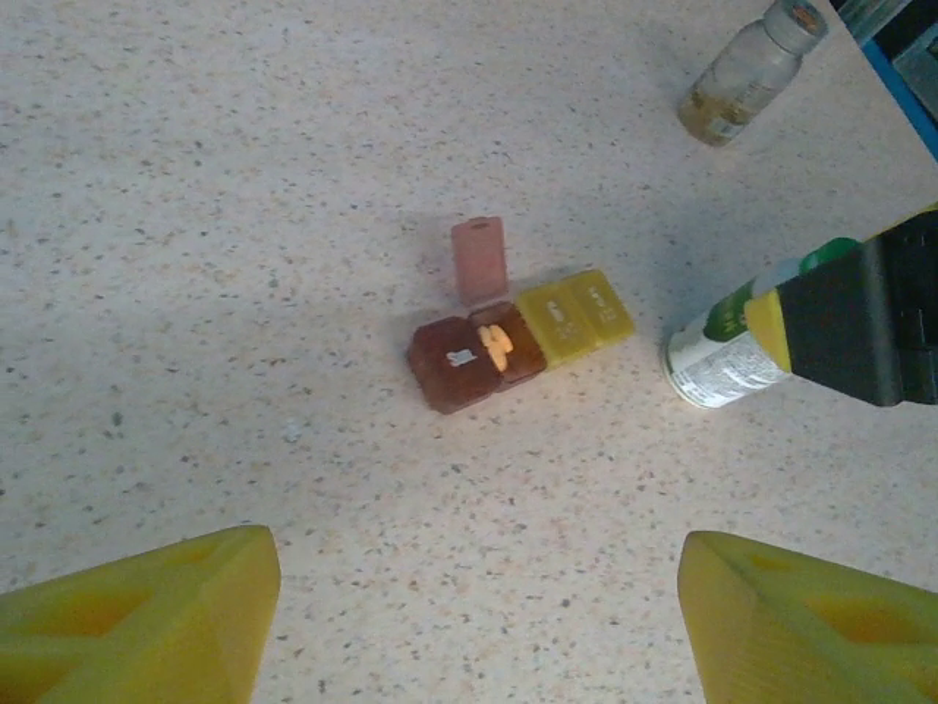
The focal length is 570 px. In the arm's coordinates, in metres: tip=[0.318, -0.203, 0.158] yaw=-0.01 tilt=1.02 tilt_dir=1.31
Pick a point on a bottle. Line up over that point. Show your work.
Bottle: at (759, 59)
Where the gripper would land: (334, 614)
Gap right in the image ≈ 0.228 m
Gap up in the image ≈ 0.340 m
Image right, in the arm's axes = (cos(yaw), sin(yaw)) = (cos(-0.01), sin(-0.01)) = (1.000, -0.010)
Image up, in the arm's axes = (-sin(yaw), cos(yaw)) = (0.010, 1.000)
Move = gap right × image right + gap up × image up = 0.228 × (1.000, -0.010) + 0.340 × (0.010, 1.000) = (0.231, 0.338) m
Target = tip + move = (0.318, -0.203) + (0.231, 0.338) = (0.549, 0.135) m
Length of the move = √(0.231² + 0.338²) = 0.409 m
Lined up already (within 0.02 m)? 0.409 ≥ 0.02, so no
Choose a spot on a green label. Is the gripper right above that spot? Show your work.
Green label: at (724, 326)
Where the gripper would land: (334, 614)
Gap right in the image ≈ 0.167 m
Gap up in the image ≈ 0.132 m
Image right, in the arm's axes = (cos(yaw), sin(yaw)) = (cos(-0.01), sin(-0.01)) = (1.000, -0.010)
Image up, in the arm's axes = (-sin(yaw), cos(yaw)) = (0.010, 1.000)
Move = gap right × image right + gap up × image up = 0.167 × (1.000, -0.010) + 0.132 × (0.010, 1.000) = (0.168, 0.130) m
Target = tip + move = (0.318, -0.203) + (0.168, 0.130) = (0.486, -0.073) m
Length of the move = √(0.168² + 0.130²) = 0.212 m
Lined up (within 0.02 m)? 0.212 ≥ 0.02, so no
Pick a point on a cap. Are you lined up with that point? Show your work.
Cap: at (796, 25)
Where the gripper would land: (334, 614)
Gap right in the image ≈ 0.231 m
Gap up in the image ≈ 0.339 m
Image right, in the arm's axes = (cos(yaw), sin(yaw)) = (cos(-0.01), sin(-0.01)) = (1.000, -0.010)
Image up, in the arm's axes = (-sin(yaw), cos(yaw)) = (0.010, 1.000)
Move = gap right × image right + gap up × image up = 0.231 × (1.000, -0.010) + 0.339 × (0.010, 1.000) = (0.234, 0.337) m
Target = tip + move = (0.318, -0.203) + (0.234, 0.337) = (0.552, 0.134) m
Length of the move = √(0.234² + 0.337²) = 0.410 m
Lined up (within 0.02 m)? 0.410 ≥ 0.02, so no
